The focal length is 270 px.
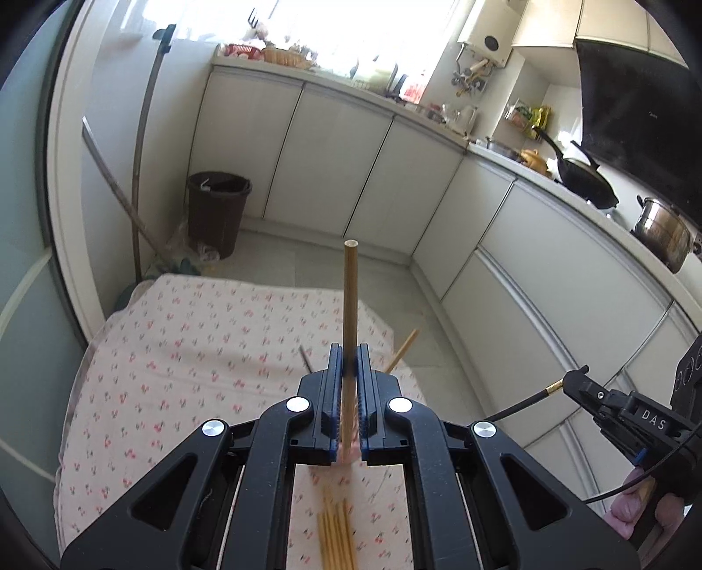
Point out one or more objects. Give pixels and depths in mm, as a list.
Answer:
- single pale chopstick (350, 298): 113 mm
- tabletop (176, 351): 374 mm

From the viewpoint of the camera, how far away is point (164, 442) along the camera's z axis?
0.256m

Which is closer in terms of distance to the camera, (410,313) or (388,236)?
(410,313)

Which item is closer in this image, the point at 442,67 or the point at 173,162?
the point at 173,162

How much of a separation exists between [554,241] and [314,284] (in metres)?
0.917

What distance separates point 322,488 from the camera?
11.72 inches

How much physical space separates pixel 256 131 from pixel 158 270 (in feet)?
2.185

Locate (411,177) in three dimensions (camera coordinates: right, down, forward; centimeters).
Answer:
(28.4, -51.2, 117.8)

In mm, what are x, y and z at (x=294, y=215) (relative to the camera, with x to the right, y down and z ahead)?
(-264, -330, 1218)

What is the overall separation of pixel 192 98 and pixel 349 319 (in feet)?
3.599

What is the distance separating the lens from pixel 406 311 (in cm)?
120.7

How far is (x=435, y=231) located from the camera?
1293mm

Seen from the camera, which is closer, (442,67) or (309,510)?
(309,510)

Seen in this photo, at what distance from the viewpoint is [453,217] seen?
3.842 ft

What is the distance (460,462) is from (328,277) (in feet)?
3.732

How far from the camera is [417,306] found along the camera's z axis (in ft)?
4.163

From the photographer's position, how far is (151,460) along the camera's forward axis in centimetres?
22.6

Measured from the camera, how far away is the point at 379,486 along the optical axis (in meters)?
0.323
